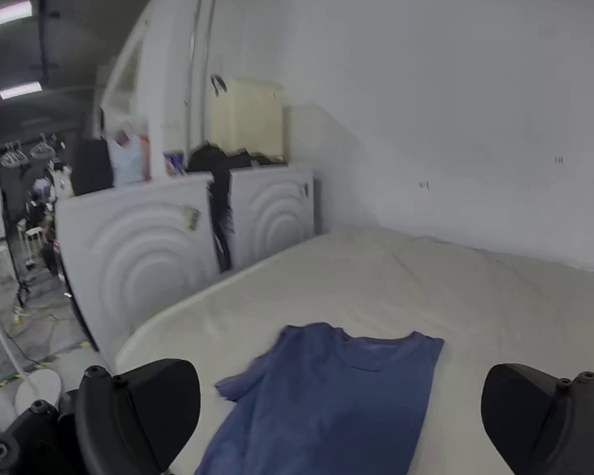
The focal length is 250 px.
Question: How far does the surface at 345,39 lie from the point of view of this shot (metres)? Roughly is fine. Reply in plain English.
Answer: Close to 1.15 m.

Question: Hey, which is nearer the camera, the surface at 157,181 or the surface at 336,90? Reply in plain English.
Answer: The surface at 157,181, it seems.

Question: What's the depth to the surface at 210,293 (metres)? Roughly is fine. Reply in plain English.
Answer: Around 0.72 m.

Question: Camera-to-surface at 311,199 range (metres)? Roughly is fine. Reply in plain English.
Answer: Estimated at 1.41 m.

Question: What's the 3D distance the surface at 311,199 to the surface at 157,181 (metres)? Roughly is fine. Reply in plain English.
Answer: Around 0.83 m, point to point.

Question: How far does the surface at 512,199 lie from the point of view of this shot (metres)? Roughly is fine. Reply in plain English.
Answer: Approximately 0.82 m.

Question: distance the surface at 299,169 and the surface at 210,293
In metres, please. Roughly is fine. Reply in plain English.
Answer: Approximately 0.81 m.

